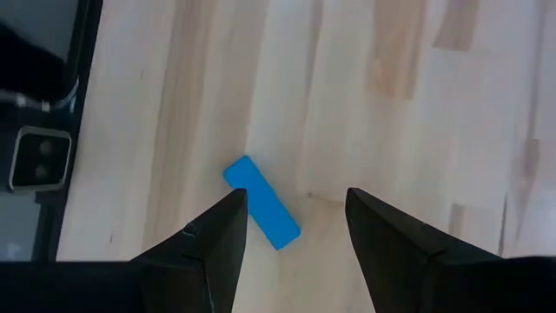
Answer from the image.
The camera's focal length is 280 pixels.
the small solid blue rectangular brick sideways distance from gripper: Left 19 millimetres.
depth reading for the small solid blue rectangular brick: 218 millimetres.
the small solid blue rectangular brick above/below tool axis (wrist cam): Down 61 millimetres.
